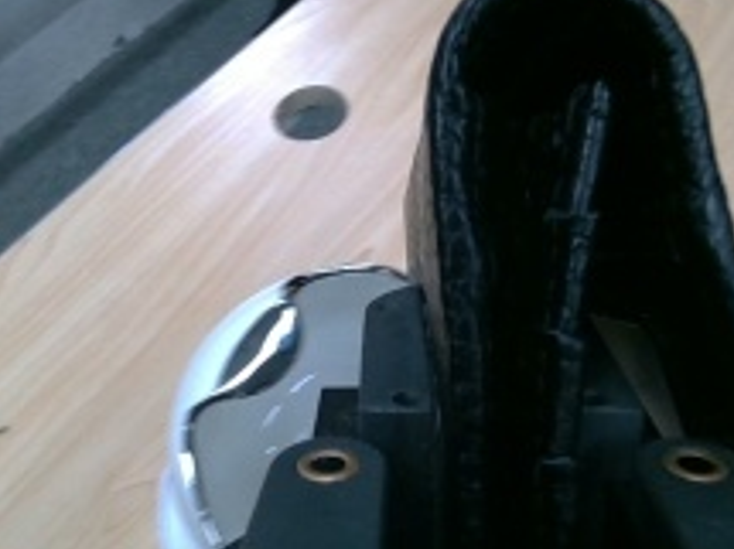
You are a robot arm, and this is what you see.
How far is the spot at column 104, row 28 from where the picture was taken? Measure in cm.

152.1

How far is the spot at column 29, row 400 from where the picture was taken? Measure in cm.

40.2

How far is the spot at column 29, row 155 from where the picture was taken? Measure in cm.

137.4

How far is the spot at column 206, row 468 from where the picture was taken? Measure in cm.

25.6

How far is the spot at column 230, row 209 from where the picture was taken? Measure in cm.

45.6

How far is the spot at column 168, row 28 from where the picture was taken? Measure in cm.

152.6

